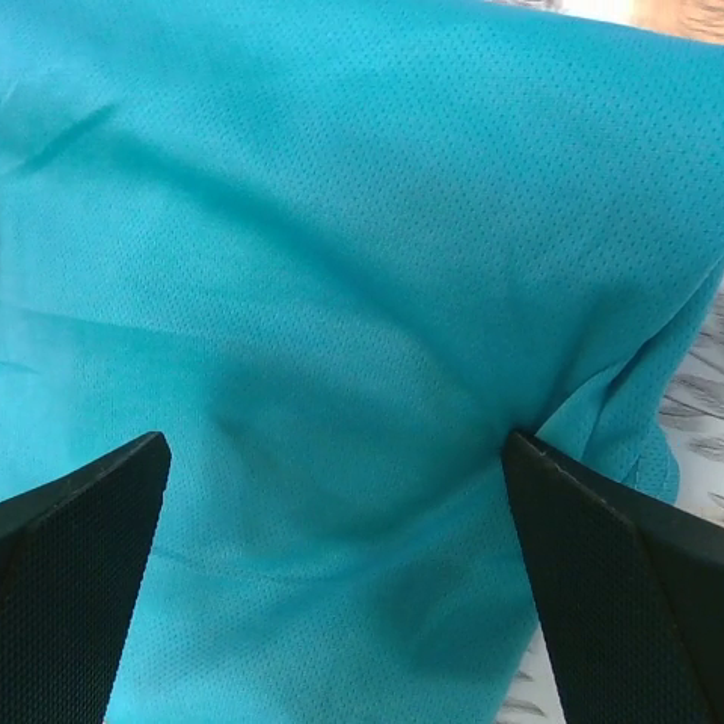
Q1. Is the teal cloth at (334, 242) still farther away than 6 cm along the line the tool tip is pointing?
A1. no

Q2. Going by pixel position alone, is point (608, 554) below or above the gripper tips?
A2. below

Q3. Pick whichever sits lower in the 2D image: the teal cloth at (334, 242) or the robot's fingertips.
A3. the robot's fingertips

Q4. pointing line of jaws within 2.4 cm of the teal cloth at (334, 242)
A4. no

